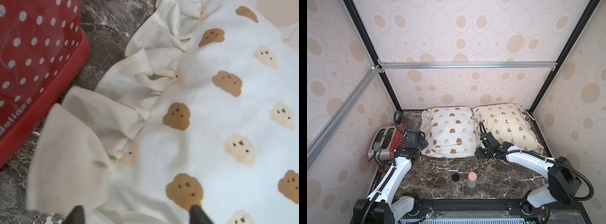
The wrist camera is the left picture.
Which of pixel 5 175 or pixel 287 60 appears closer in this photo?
pixel 5 175

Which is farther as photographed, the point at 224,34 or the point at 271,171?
the point at 224,34

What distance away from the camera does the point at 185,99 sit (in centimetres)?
20.1

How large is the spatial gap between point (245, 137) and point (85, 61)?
0.708ft

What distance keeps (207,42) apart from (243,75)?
0.06 metres

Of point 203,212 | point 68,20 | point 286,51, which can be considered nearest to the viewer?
point 203,212

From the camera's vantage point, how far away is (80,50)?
0.22m

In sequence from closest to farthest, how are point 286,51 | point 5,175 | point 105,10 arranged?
point 5,175, point 286,51, point 105,10

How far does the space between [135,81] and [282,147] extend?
186 mm

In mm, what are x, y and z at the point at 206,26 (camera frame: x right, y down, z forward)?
(83, -118, 269)

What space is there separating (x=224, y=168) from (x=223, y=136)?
0.103 feet

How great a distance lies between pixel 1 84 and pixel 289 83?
315mm

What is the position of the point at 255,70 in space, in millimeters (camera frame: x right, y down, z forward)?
(131, -48, 231)

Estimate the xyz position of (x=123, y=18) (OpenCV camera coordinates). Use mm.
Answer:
(-47, -153, 308)

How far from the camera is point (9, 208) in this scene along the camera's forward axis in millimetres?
179

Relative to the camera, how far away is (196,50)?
240 mm

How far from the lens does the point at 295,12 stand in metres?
0.40

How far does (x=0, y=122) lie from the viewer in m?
0.14

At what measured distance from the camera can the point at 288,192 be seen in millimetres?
194

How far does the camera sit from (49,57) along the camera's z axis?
0.16 m

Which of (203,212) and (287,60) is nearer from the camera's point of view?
(203,212)

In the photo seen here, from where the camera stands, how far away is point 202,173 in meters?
0.17

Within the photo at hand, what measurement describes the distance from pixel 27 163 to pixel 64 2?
16.9 centimetres
